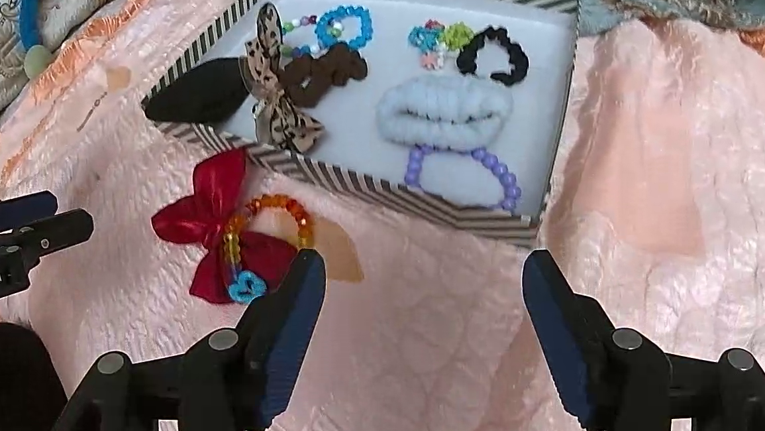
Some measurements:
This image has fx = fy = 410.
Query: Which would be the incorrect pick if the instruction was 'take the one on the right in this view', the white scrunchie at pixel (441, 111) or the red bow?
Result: the red bow
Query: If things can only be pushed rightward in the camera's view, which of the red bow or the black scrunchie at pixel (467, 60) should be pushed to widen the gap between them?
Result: the black scrunchie
